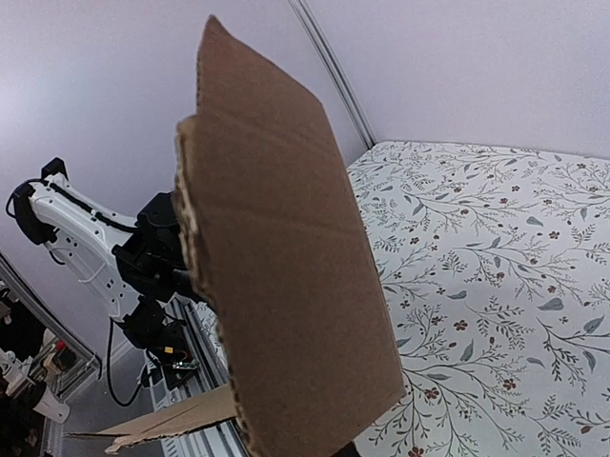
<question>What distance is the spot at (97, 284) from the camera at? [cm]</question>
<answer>That's 45.5 cm.</answer>
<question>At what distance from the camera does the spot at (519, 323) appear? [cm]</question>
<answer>I'd say 31.8 cm.</answer>
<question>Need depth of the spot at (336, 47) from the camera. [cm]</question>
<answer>The camera is 81.5 cm from the spot at (336, 47).</answer>
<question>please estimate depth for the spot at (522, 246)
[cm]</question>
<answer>I'd estimate 39.9 cm.</answer>
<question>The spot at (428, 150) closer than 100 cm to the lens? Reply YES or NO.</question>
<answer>YES</answer>
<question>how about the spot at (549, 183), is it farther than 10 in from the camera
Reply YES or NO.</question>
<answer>YES</answer>
